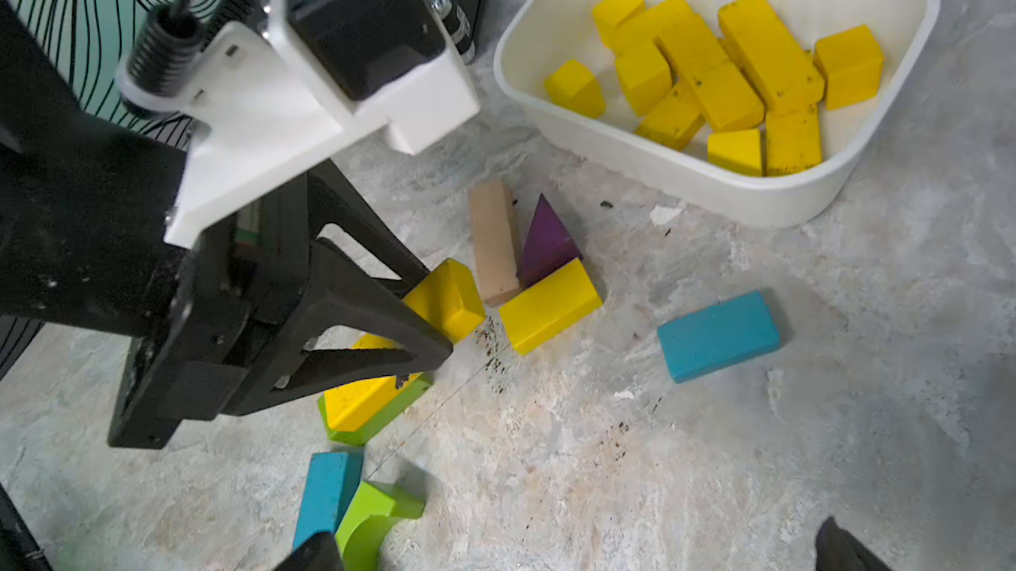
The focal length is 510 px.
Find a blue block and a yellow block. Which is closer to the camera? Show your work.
Blue block: at (710, 340), depth ≈ 27.4 cm
Yellow block: at (560, 299), depth ≈ 31.3 cm
Compare the depths: 27.4 < 31.3
Closer: blue block
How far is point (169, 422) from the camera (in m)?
0.144
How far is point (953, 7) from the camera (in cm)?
32.8
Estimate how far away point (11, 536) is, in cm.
39.7
